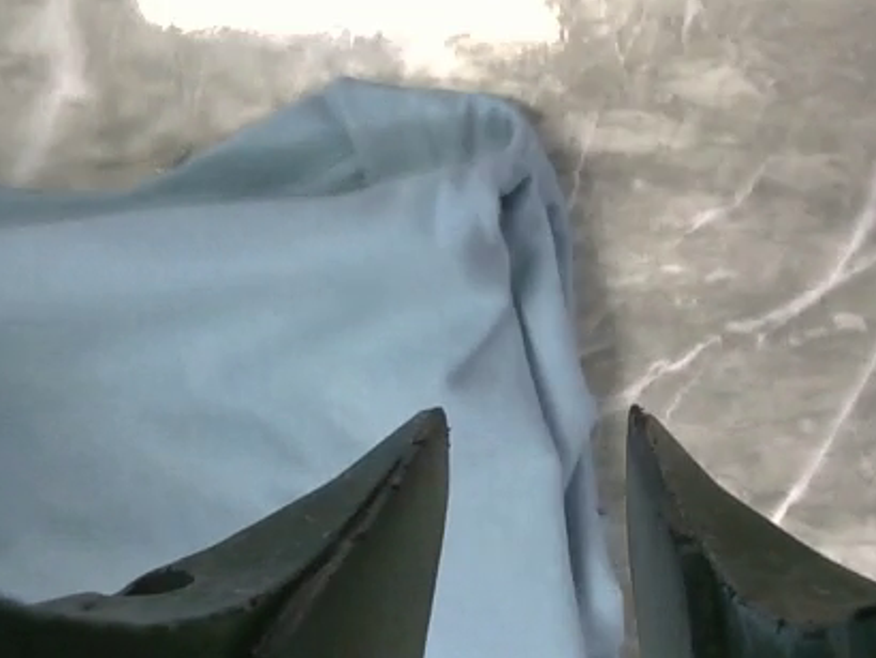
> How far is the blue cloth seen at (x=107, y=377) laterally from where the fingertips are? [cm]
Approximately 13 cm left.
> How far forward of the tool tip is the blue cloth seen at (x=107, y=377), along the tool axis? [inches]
Approx. 3 in.
